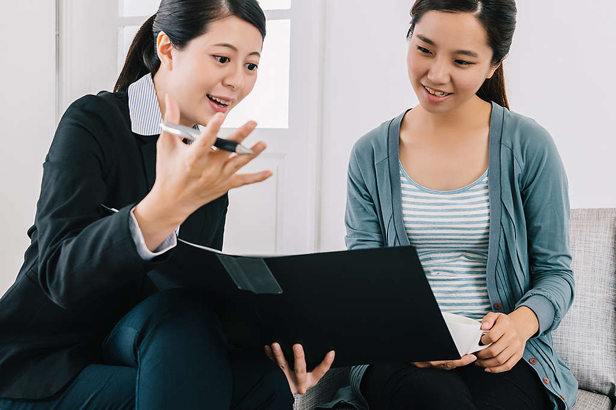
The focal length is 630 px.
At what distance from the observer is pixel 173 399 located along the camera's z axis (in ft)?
2.60

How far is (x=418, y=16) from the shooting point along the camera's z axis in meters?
1.26

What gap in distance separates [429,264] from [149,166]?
612 mm

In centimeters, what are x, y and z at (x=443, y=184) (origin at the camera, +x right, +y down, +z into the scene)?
(29, -4, 134)

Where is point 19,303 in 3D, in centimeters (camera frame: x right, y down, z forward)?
(-42, 14, 92)

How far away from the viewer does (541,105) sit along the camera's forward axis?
2.12m

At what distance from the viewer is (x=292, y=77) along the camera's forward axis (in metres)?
2.51

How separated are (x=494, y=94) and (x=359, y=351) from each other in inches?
29.3

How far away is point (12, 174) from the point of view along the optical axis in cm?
234

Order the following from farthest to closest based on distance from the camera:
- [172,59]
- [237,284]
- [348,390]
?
[348,390], [172,59], [237,284]

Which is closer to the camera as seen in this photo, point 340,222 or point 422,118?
point 422,118

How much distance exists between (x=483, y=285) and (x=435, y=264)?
0.34ft

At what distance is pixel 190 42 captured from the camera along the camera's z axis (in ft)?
3.52

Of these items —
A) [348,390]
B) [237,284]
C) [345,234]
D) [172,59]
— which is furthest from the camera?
[345,234]

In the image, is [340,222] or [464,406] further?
[340,222]

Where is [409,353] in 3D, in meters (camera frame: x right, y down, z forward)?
(0.16, 0.23, 0.97)

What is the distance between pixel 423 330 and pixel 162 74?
0.64m

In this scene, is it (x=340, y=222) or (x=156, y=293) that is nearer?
(x=156, y=293)

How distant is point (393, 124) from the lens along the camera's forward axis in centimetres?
143

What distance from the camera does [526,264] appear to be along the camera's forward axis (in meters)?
1.28

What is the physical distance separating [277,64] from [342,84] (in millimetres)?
313

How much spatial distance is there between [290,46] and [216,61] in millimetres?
1486

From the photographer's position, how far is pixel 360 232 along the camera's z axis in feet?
4.61
